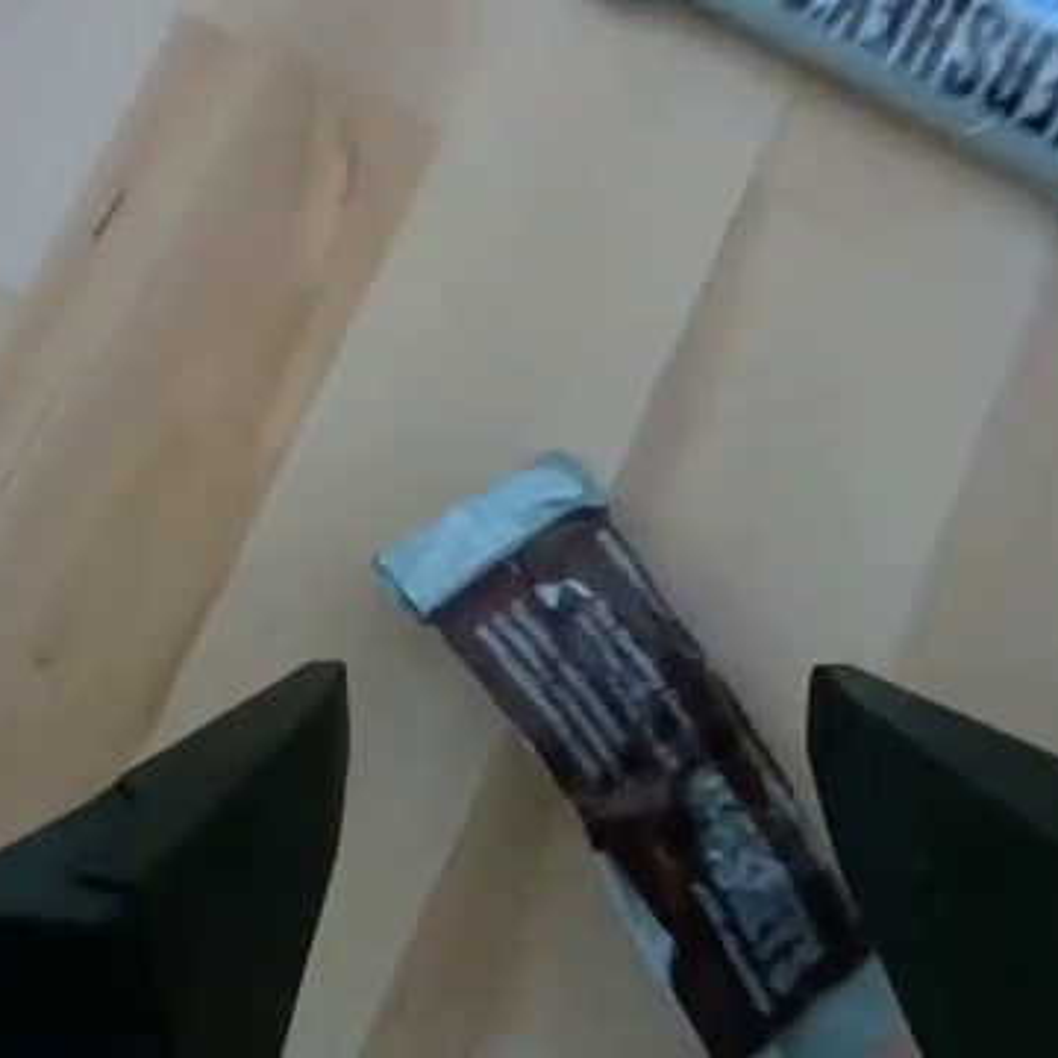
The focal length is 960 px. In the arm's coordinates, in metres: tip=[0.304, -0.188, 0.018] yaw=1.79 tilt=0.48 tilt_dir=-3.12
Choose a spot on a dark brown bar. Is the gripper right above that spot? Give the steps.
Dark brown bar: at (650, 794)
Where the gripper would land: (569, 699)
Gap right in the picture ≈ 0.011 m
Gap up in the picture ≈ -0.013 m
Picture right, in the arm's axes = (cos(yaw), sin(yaw)) = (cos(1.79), sin(1.79)) = (-0.217, 0.976)
Picture up, in the arm's axes = (-sin(yaw), cos(yaw)) = (-0.976, -0.217)
Move = gap right × picture right + gap up × picture up = 0.011 × (-0.217, 0.976) + (-0.013) × (-0.976, -0.217) = (0.010, 0.014) m
Target = tip + move = (0.304, -0.188) + (0.010, 0.014) = (0.314, -0.174) m
Distance to move = √(0.010² + 0.014²) = 0.017 m
Lined up (within 0.02 m)? 0.017 < 0.02, so yes
